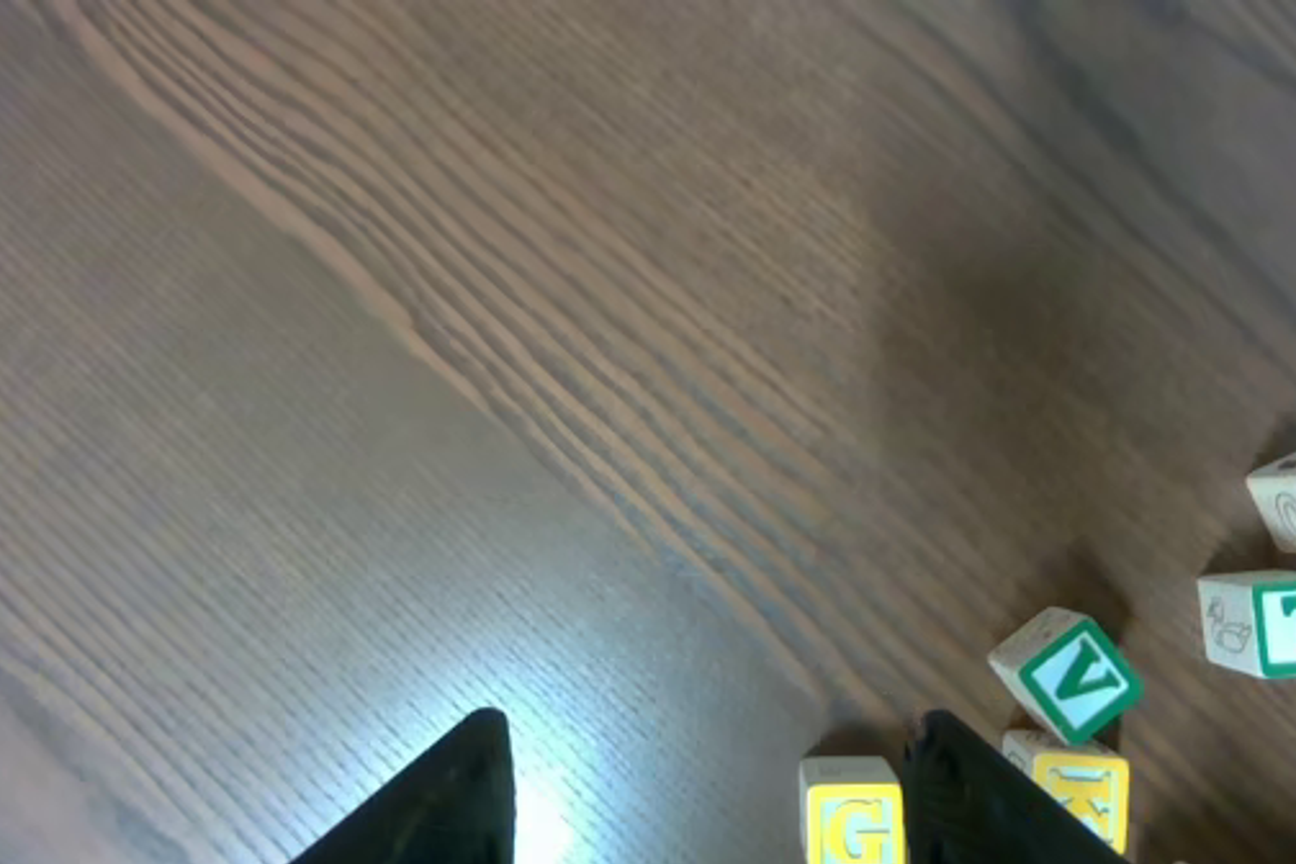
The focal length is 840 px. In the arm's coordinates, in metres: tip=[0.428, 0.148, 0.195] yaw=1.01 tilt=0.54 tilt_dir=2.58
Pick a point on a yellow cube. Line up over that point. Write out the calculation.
Yellow cube: at (855, 837)
Where the gripper would land: (698, 609)
Error right in the image: about 0.049 m
Error up in the image: about -0.067 m
Image right, in the arm's axes = (cos(yaw), sin(yaw)) = (cos(1.01), sin(1.01)) = (0.532, 0.847)
Image up, in the arm's axes = (-sin(yaw), cos(yaw)) = (-0.847, 0.532)
Move = error right * image right + error up * image up = 0.049 * (0.532, 0.847) + (-0.067) * (-0.847, 0.532) = (0.083, 0.006) m
New position = tip + move = (0.428, 0.148) + (0.083, 0.006) = (0.511, 0.154) m
Distance to move = sqrt(0.083^2 + 0.006^2) = 0.083 m
Lined up already (within 0.02 m)? 0.083 >= 0.02, so no
